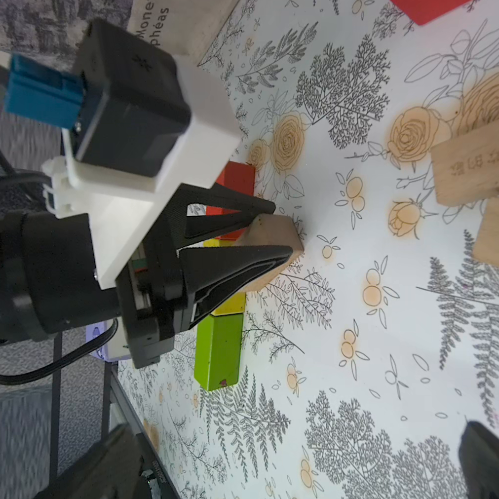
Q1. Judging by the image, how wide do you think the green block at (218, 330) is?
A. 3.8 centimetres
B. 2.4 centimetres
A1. A

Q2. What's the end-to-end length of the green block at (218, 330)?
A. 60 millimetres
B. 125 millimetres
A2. A

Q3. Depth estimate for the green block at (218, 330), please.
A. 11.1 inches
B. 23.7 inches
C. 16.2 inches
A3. A

